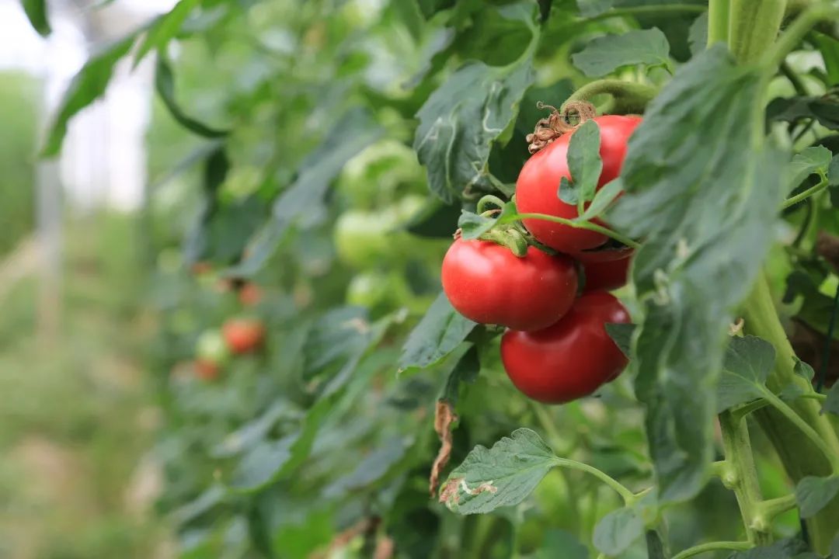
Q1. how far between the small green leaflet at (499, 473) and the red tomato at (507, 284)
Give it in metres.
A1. 0.097 m

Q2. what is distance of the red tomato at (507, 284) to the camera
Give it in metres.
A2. 0.654 m

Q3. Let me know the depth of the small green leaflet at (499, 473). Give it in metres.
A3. 0.651 m

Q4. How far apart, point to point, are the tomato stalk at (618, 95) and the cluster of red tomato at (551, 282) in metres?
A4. 0.106 m

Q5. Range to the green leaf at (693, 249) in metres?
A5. 0.510 m

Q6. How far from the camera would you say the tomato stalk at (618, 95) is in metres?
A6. 0.674 m

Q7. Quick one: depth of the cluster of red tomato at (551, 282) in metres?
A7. 0.666 m

